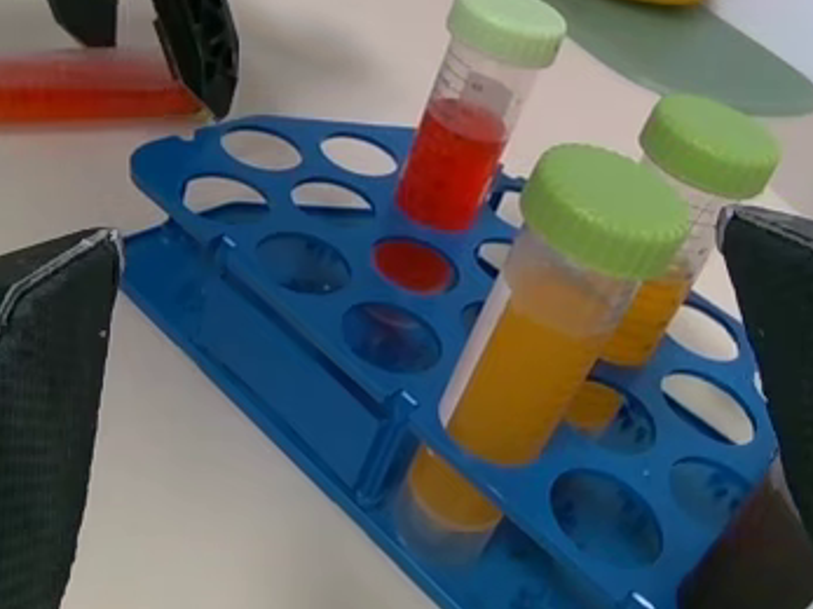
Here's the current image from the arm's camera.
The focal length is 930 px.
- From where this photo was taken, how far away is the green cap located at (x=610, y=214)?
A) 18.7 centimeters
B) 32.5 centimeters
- A) 18.7 centimeters
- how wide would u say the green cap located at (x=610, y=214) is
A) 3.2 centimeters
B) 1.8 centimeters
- A) 3.2 centimeters
